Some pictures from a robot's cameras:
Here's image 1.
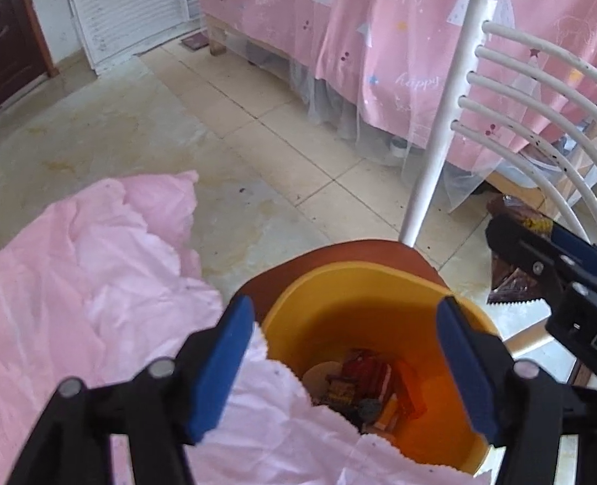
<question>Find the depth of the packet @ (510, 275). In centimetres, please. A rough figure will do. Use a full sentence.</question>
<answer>From where the picture was taken, the packet @ (510, 275) is about 14 centimetres away.</answer>
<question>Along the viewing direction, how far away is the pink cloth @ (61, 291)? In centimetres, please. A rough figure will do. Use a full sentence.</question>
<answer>In this image, the depth of the pink cloth @ (61, 291) is roughly 18 centimetres.</answer>
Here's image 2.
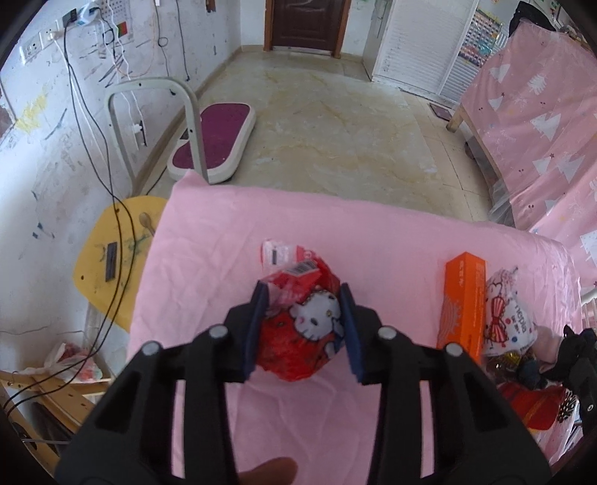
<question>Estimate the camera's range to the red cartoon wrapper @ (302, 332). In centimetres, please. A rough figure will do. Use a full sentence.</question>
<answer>From the lens, the red cartoon wrapper @ (302, 332) is about 9 centimetres away.</answer>
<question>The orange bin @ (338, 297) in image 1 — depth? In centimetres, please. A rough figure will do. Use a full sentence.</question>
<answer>The camera is separated from the orange bin @ (338, 297) in image 1 by 36 centimetres.</answer>
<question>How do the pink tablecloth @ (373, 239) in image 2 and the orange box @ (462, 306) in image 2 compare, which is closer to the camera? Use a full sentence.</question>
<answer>Looking at the pink tablecloth @ (373, 239) in image 2 and the orange box @ (462, 306) in image 2, what sits nearer the lens is the orange box.</answer>
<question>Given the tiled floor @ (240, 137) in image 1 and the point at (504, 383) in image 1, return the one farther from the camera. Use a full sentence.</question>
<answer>Of the tiled floor @ (240, 137) in image 1 and the point at (504, 383) in image 1, the one sitting further away is the tiled floor @ (240, 137) in image 1.</answer>
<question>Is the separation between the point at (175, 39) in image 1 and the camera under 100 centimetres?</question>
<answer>No.</answer>
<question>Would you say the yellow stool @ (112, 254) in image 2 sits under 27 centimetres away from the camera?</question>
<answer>No.</answer>
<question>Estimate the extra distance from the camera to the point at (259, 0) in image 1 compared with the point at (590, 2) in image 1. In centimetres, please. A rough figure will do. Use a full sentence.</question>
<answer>The range offset of the point at (259, 0) in image 1 beyond the point at (590, 2) in image 1 is 80 centimetres.</answer>
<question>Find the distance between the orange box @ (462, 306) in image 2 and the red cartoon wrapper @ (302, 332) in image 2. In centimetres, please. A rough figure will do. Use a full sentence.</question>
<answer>Taking depth into account, the orange box @ (462, 306) in image 2 and the red cartoon wrapper @ (302, 332) in image 2 are 10 centimetres apart.</answer>
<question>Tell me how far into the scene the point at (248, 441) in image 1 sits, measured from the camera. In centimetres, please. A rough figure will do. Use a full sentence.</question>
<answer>The distance between the lens and the point at (248, 441) in image 1 is 14 centimetres.</answer>
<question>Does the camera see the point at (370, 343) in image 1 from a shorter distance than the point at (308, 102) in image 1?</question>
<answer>Yes.</answer>
